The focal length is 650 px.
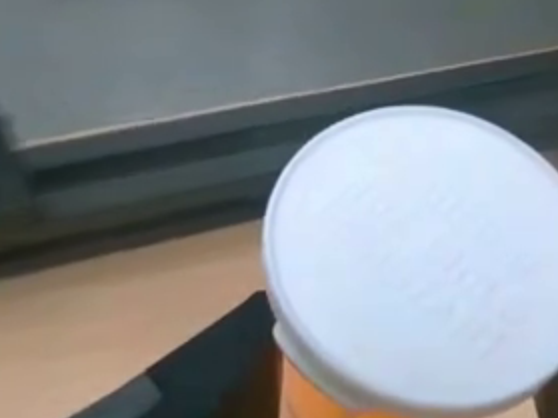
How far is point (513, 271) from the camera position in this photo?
8.2cm

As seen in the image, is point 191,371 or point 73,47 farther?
point 73,47

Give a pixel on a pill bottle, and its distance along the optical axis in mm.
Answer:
[427, 285], 81 mm

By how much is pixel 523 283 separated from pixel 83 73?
1295mm

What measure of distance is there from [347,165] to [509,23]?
5.003 feet

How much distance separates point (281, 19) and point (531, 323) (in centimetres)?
138.9

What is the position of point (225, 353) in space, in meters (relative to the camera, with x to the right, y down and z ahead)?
(-0.007, 0.018, 0.082)

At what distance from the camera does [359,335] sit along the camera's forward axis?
0.078 m

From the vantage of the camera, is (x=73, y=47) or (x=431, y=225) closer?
(x=431, y=225)

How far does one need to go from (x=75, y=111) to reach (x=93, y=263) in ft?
3.755

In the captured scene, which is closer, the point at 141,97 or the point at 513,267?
the point at 513,267

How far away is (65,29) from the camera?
4.406 feet

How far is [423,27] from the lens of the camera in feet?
4.676

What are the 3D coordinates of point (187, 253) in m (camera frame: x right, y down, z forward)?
(-0.022, 0.011, 0.158)

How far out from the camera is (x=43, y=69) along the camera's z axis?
128.2 centimetres

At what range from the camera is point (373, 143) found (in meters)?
0.091

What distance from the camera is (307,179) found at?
88 mm

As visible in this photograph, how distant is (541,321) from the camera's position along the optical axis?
79mm
